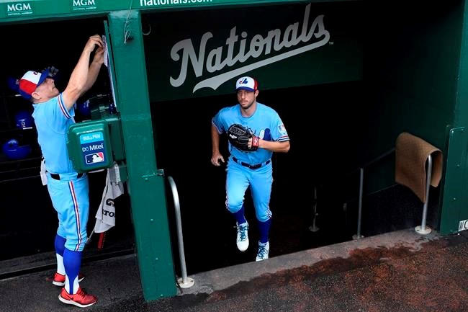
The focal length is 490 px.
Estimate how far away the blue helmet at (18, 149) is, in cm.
478.1
